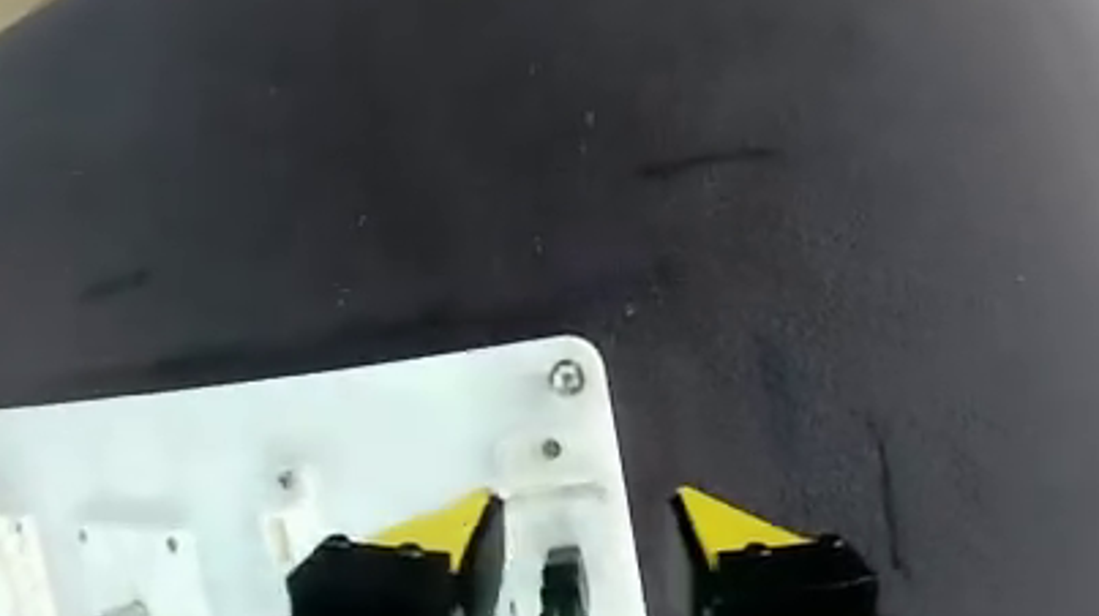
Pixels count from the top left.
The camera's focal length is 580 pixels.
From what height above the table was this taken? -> approx. 16.4 centimetres
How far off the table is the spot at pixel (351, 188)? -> approx. 0.0 centimetres
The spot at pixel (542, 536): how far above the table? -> approx. 2.7 centimetres
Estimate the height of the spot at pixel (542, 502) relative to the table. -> approx. 2.7 centimetres
